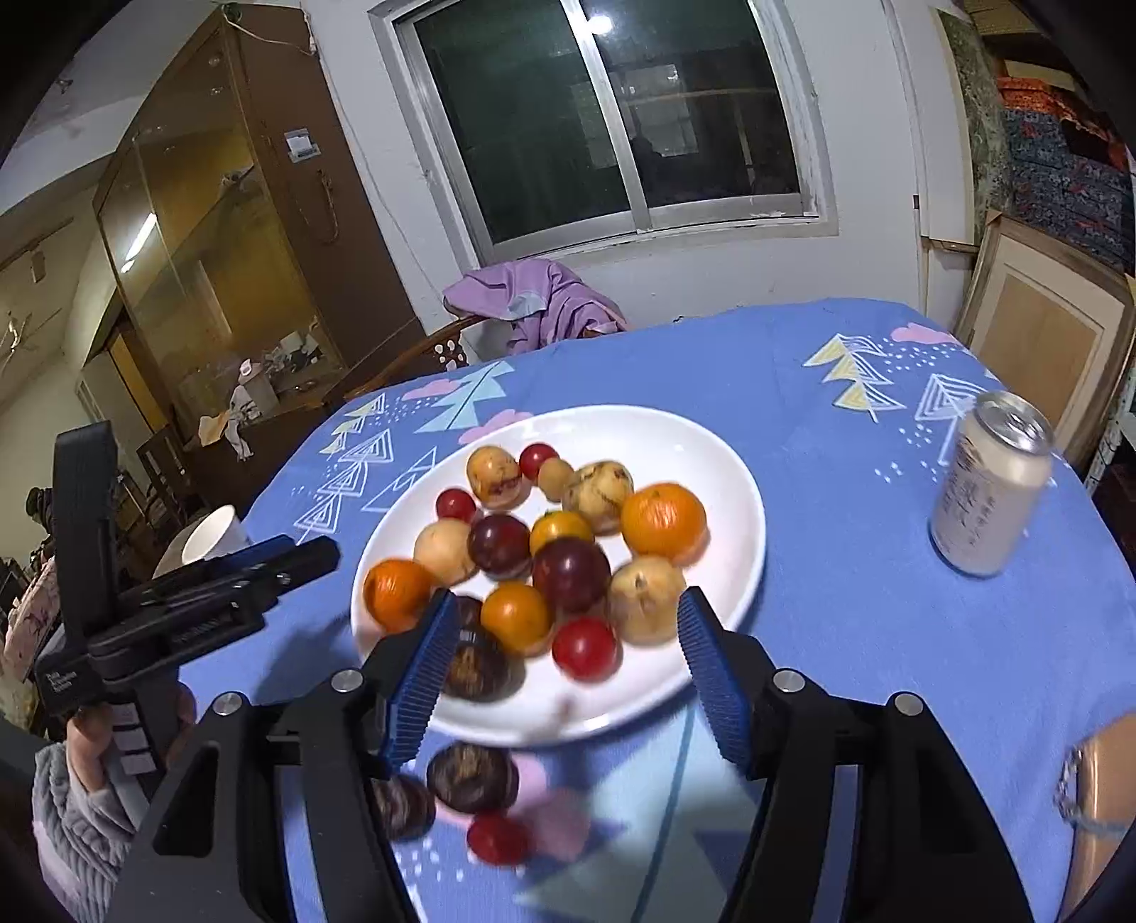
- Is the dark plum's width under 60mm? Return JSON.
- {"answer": true}
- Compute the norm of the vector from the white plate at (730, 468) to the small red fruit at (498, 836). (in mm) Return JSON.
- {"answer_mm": 232}
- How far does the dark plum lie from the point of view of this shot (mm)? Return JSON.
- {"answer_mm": 201}
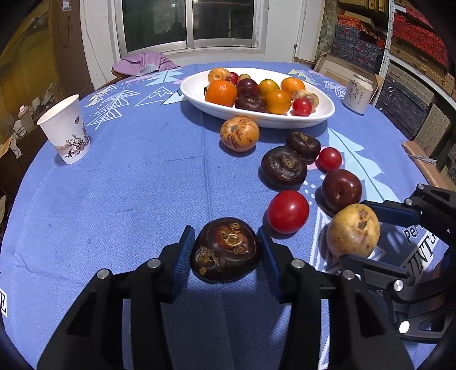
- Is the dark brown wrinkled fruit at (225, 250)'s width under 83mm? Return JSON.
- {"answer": true}
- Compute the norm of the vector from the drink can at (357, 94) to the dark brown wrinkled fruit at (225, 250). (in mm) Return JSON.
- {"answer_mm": 428}
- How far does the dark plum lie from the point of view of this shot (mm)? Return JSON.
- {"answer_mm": 123}
